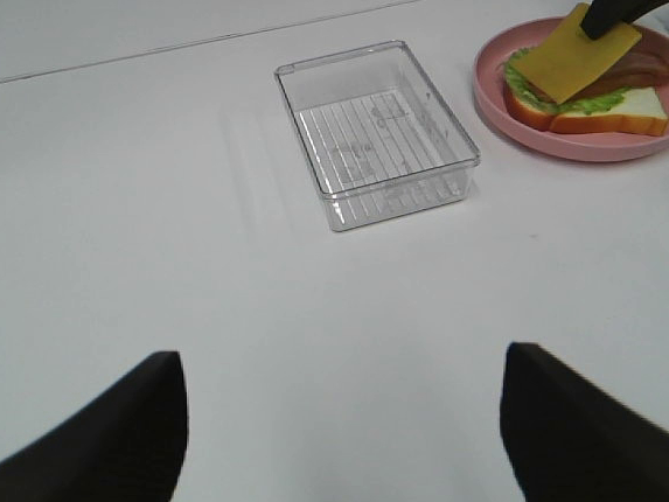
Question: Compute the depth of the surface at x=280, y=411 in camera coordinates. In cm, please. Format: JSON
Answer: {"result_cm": 38.1}

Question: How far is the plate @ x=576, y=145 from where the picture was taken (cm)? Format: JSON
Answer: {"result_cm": 49.0}

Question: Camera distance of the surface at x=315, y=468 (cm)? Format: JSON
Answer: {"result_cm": 35.6}

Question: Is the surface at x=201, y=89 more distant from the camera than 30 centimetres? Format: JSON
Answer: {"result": true}

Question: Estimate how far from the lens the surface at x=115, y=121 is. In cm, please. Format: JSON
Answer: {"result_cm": 59.4}

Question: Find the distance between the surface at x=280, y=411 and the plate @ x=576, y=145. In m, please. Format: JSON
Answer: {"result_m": 0.329}

